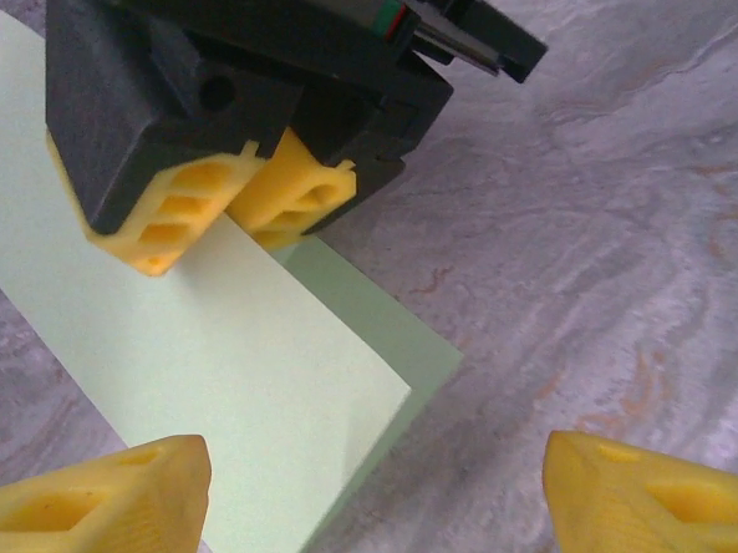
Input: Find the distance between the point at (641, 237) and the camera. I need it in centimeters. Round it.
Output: About 15 centimeters from the camera.
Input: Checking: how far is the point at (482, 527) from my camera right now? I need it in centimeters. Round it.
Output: The point at (482, 527) sits about 14 centimeters away.
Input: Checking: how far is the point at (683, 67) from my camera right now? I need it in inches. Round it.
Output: Estimated at 6 inches.
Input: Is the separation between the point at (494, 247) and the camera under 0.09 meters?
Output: No.
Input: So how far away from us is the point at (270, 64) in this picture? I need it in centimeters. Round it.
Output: Maybe 8 centimeters.
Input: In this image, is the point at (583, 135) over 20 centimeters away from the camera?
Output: No.
